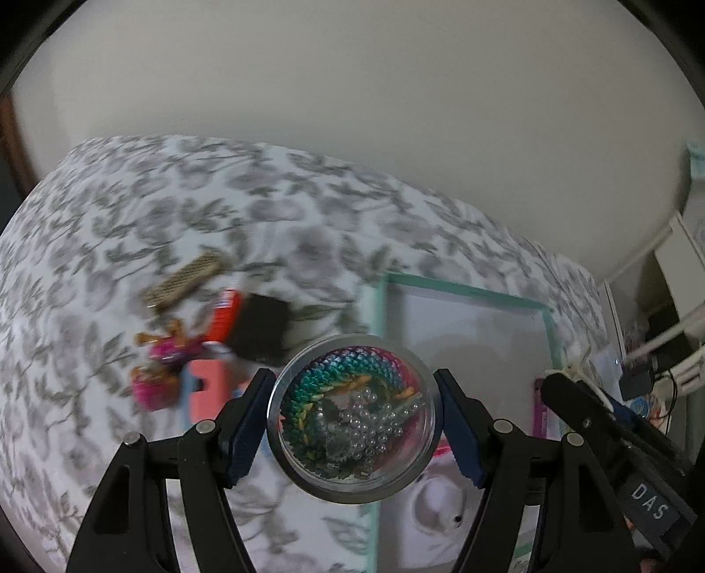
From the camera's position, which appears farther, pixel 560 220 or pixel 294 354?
pixel 560 220

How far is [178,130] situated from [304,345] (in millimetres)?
473

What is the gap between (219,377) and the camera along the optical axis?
0.176 metres

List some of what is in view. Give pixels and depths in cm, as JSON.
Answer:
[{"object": "gold comb-like clip", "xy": [183, 280], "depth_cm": 21.9}, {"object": "red tube", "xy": [224, 316], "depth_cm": 20.6}, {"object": "mint-edged white tray", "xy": [466, 291], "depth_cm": 26.9}, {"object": "floral cloth", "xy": [132, 212], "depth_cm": 25.5}, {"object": "black box", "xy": [261, 329], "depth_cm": 20.2}]

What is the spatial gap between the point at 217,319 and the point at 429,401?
0.180 m

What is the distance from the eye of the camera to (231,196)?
29.5cm

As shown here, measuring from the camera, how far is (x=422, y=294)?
10.78 inches

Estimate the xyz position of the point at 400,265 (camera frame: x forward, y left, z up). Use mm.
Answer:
(291, -53, 41)

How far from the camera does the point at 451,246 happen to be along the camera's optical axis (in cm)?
32.8

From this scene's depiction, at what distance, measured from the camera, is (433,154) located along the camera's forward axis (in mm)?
350

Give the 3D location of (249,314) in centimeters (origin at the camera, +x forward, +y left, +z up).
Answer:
(20.7, 8.2, -0.9)

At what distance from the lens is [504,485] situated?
0.159ft

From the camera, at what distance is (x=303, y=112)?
32.9 cm

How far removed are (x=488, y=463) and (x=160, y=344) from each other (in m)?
0.227

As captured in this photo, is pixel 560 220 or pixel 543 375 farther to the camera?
pixel 560 220

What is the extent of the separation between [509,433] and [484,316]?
24.2cm

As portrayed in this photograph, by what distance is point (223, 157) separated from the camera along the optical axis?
0.330m

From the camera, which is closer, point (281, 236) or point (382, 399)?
point (382, 399)
